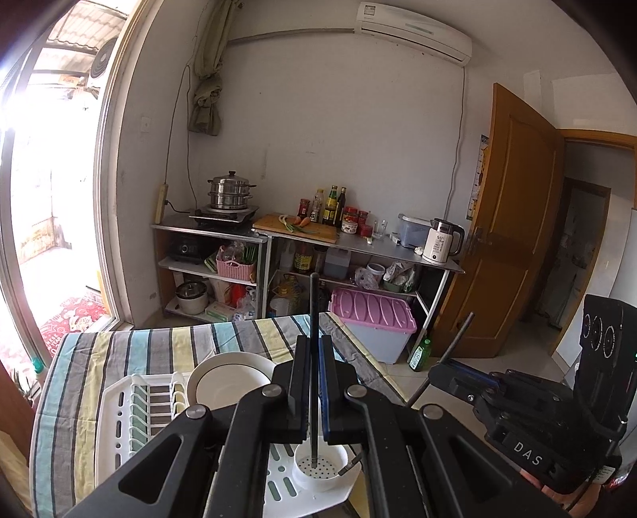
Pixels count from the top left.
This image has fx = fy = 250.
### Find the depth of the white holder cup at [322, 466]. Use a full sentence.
The distance from the camera to the white holder cup at [322, 466] comes out to 0.243 m.

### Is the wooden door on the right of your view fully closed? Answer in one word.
No

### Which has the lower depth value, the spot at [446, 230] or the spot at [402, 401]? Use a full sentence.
For the spot at [446, 230] versus the spot at [402, 401], closer to the camera is the spot at [402, 401].

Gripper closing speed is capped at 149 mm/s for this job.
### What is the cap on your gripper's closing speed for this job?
My gripper's closing speed is capped at 149 mm/s.

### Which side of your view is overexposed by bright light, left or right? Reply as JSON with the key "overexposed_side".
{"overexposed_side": "left"}

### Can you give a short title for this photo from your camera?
Gripper above a dish rack

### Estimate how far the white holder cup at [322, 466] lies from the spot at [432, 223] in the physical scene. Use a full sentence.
The Euclidean distance from the spot at [432, 223] to the white holder cup at [322, 466] measures 1.295 m.

